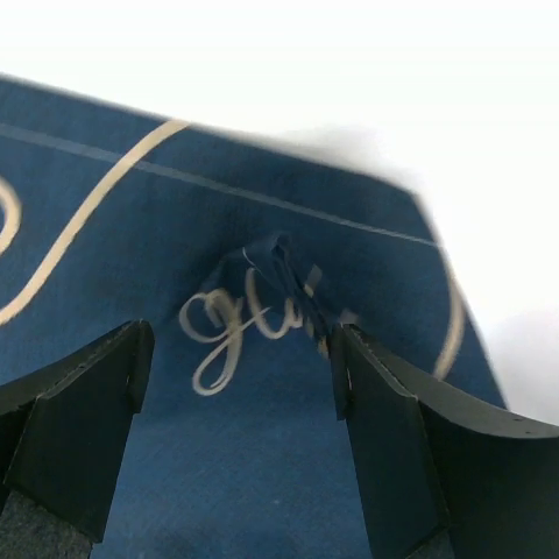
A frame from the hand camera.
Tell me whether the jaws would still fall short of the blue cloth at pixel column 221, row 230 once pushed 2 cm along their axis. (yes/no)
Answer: yes
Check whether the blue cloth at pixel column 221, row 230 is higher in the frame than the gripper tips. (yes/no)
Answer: yes
